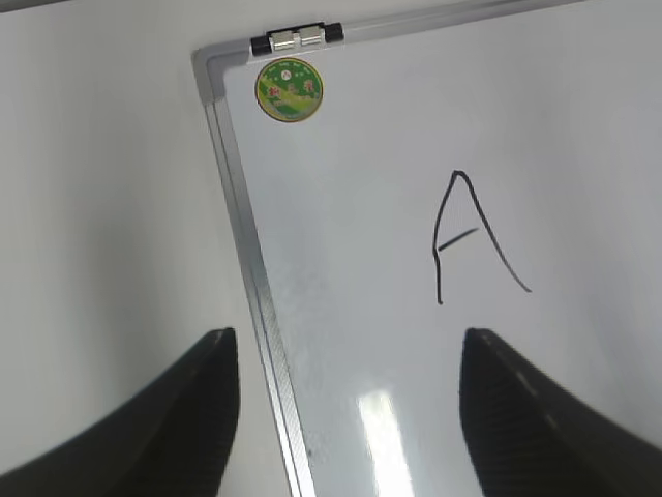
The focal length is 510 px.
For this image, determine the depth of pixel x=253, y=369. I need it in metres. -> About 0.39 m from the camera.
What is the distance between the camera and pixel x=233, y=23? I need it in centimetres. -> Maybe 42 cm.
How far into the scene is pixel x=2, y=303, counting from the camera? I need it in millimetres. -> Maybe 379 mm.
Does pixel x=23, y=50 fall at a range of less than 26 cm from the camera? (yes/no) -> No.
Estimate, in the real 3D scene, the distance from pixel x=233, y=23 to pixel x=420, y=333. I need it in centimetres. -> Roughly 30 cm in a straight line.
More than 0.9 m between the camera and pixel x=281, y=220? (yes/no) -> No.
